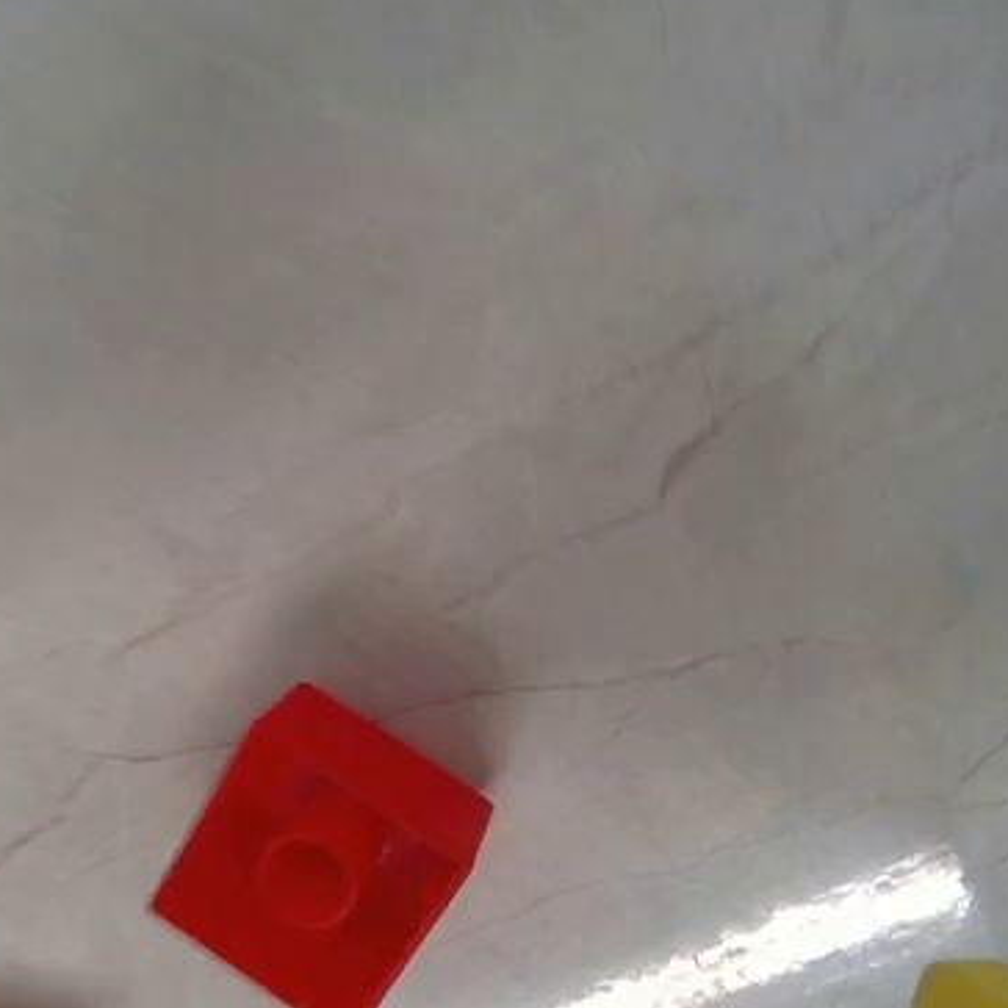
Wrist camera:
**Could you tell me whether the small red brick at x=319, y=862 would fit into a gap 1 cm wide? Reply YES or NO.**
NO

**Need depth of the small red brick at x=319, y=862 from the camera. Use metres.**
That's 0.137 m.

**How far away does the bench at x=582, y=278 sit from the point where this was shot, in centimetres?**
13.5 cm, roughly.

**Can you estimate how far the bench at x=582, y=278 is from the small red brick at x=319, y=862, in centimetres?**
About 8.0 cm apart.

